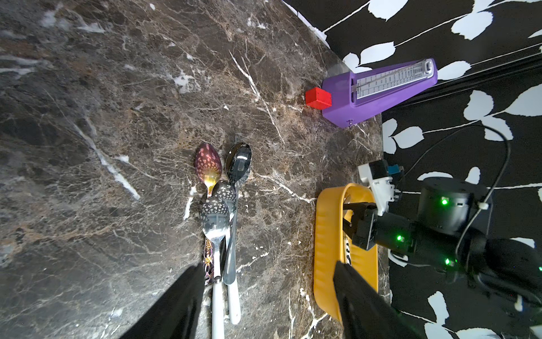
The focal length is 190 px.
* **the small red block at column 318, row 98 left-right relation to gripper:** right
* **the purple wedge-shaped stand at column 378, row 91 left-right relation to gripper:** right
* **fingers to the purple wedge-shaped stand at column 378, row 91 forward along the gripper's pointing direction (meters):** 0.34
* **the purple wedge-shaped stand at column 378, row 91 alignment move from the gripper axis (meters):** 0.23 right, 0.04 up
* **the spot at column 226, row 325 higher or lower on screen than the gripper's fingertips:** lower
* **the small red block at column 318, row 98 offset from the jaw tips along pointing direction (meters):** 0.35
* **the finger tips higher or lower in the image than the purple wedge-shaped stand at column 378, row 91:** lower
